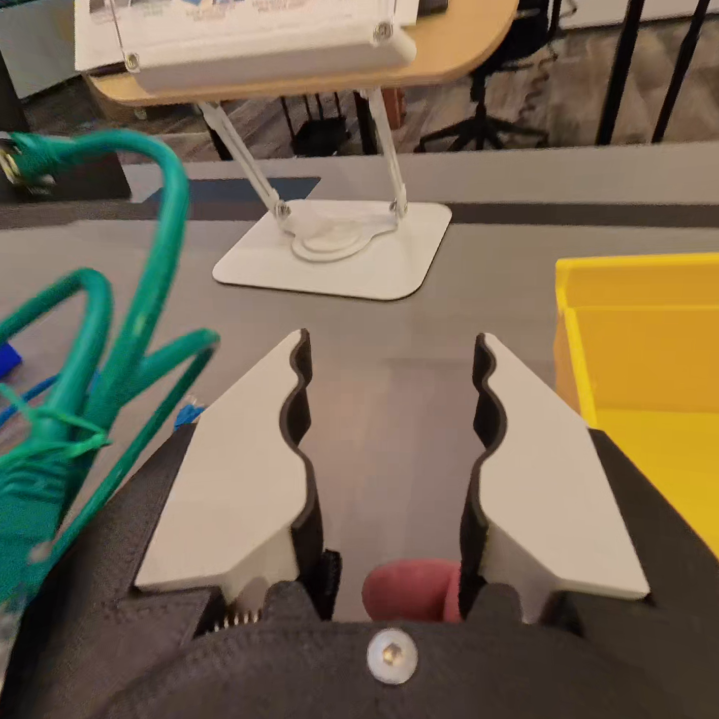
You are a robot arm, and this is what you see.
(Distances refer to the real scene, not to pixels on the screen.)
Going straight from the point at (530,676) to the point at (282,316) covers 0.351 m.
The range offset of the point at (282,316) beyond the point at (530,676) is 0.332 m.
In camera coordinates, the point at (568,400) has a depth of 0.172 m.
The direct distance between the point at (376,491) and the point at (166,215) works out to 0.182 m.
